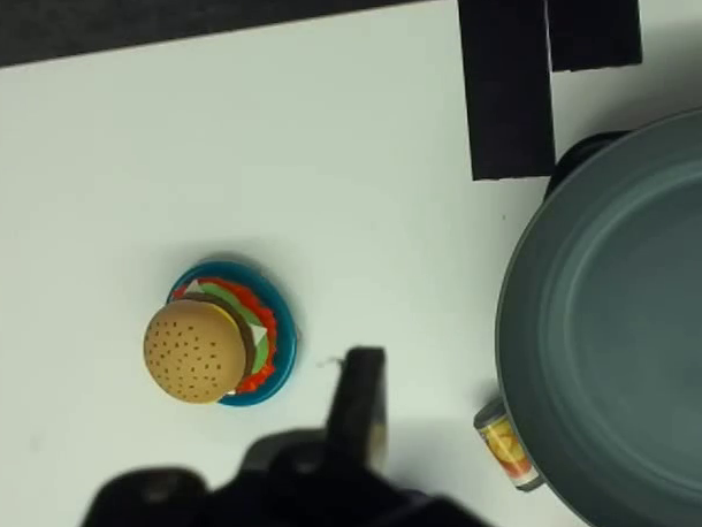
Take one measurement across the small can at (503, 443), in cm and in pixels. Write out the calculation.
Actual span ≈ 5.6 cm
Edges: (485, 408), (528, 491)
Span in the image = √((528 - 485)² + (491 - 408)²) = 93 px
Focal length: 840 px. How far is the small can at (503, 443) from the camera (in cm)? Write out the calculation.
Depth = focal length · actual span / span in the image = 840 · 5.6 / 93 = 50.6 cm
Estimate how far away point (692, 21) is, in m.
0.46
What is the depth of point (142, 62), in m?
0.55
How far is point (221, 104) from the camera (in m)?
0.54
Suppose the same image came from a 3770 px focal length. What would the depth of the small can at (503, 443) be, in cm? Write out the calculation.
Depth = focal length · actual span / span in the image = 3770 · 5.6 / 93 = 227.0 cm
